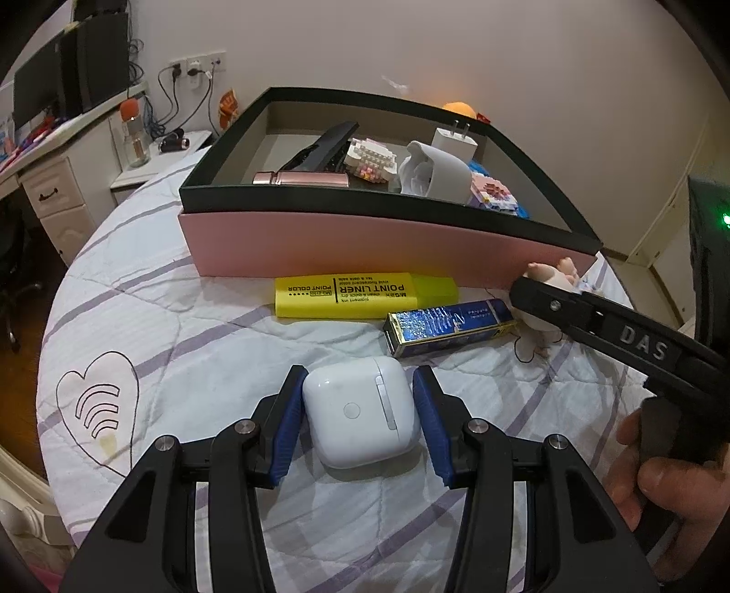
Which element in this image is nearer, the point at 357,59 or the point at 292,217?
the point at 292,217

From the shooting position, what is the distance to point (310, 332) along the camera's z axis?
0.14 metres

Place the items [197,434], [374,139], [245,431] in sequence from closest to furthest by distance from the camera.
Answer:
[245,431], [197,434], [374,139]

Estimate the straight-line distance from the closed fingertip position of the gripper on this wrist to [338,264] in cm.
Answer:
5.8

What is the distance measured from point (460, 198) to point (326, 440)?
18.8 centimetres

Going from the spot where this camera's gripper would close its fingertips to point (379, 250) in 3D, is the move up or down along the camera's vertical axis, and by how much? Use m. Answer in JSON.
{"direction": "up", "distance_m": 0.061}

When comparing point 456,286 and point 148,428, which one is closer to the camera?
point 148,428

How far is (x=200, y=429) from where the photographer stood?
9.9cm

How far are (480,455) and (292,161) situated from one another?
0.21 meters

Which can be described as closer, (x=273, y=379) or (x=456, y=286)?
(x=273, y=379)

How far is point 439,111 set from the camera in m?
0.28

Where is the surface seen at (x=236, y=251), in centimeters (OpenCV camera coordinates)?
(-6.4, -2.6, 13.6)

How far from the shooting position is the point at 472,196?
0.21m

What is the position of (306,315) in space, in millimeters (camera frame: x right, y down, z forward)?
(-26, 8, 139)

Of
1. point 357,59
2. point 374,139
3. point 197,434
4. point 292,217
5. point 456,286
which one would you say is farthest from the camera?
point 357,59

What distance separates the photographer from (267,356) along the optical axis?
0.13 meters

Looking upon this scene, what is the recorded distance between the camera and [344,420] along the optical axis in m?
0.10

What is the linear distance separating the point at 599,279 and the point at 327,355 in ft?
0.97

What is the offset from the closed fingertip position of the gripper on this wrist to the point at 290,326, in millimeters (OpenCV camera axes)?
(-34, -21, 8)

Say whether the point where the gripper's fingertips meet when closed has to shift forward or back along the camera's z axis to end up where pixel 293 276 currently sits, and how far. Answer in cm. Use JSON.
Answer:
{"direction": "forward", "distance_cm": 2.3}

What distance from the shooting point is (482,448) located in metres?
0.07

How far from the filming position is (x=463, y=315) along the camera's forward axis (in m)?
0.15

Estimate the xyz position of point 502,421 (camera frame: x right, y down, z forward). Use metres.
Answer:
(0.076, 0.064, 0.124)

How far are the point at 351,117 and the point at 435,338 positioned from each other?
27.6 cm

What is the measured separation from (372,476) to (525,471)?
0.211ft

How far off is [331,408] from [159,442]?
62 mm

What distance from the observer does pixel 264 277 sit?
153 millimetres
